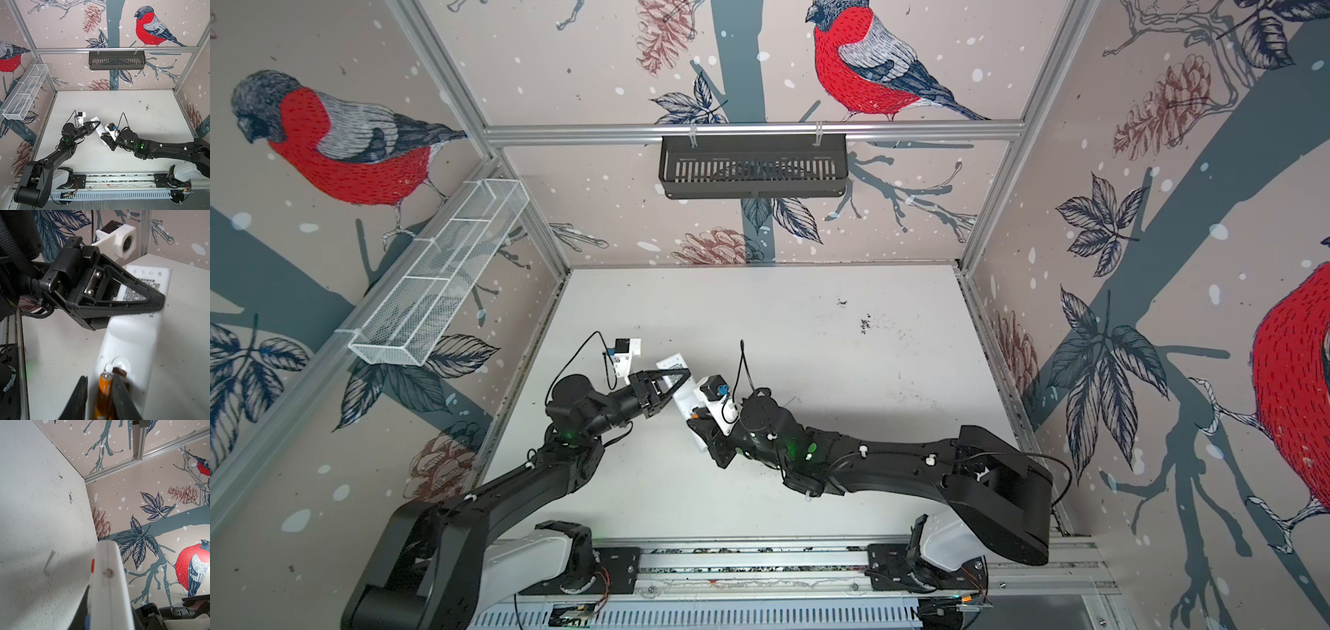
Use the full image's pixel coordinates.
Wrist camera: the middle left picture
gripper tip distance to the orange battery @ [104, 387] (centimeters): 0.8
